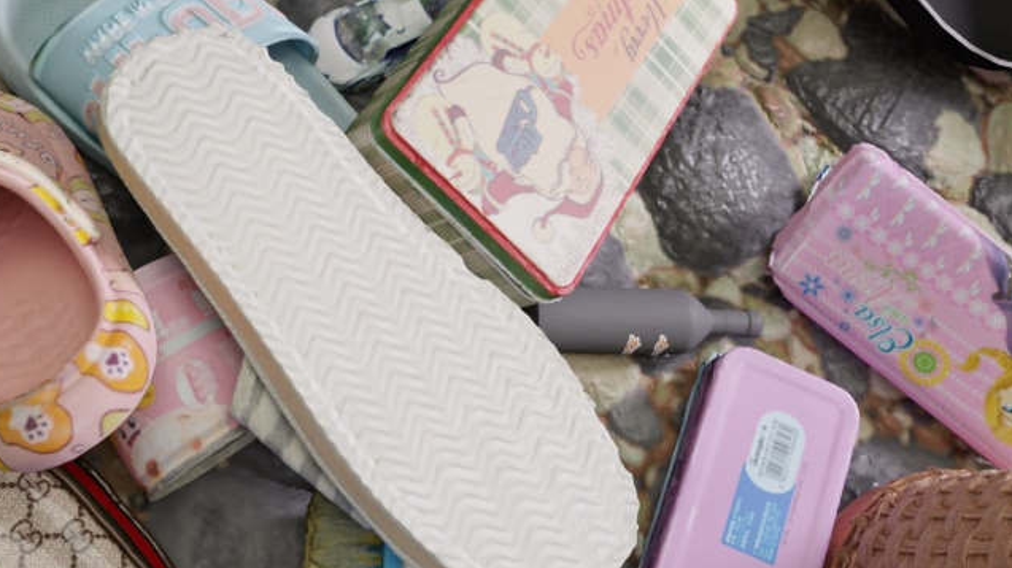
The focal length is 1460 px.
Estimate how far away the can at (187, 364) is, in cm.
57.9
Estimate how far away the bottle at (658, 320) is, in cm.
66.8
